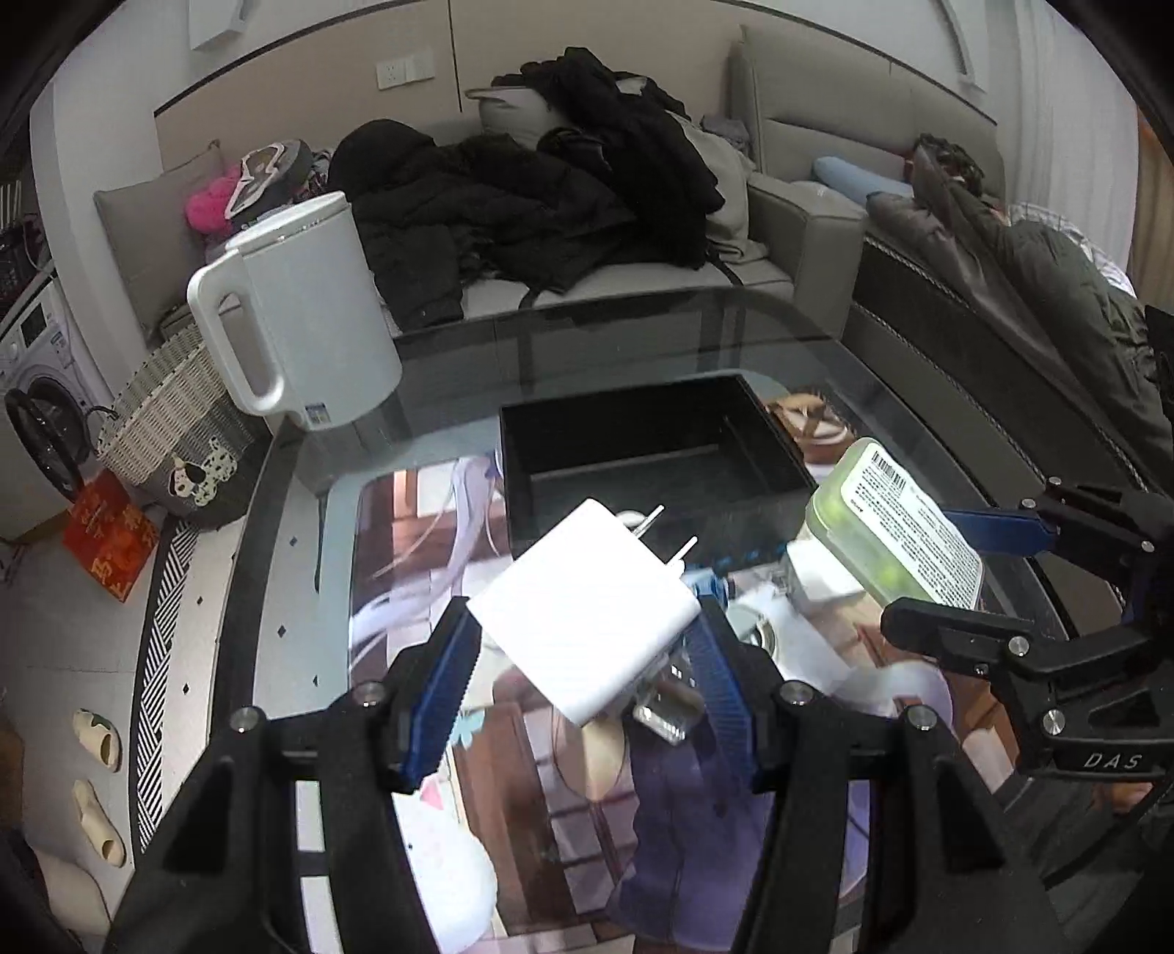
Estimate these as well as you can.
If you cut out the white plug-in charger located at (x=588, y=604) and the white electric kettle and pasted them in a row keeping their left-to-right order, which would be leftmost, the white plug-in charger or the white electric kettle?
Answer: The white electric kettle
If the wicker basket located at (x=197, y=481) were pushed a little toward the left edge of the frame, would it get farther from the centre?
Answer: Yes
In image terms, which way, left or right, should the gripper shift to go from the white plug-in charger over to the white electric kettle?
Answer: Left
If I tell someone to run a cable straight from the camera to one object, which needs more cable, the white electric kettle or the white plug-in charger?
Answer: The white electric kettle
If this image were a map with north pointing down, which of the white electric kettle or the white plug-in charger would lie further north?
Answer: The white plug-in charger
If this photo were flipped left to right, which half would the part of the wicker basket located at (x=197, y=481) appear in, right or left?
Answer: Right
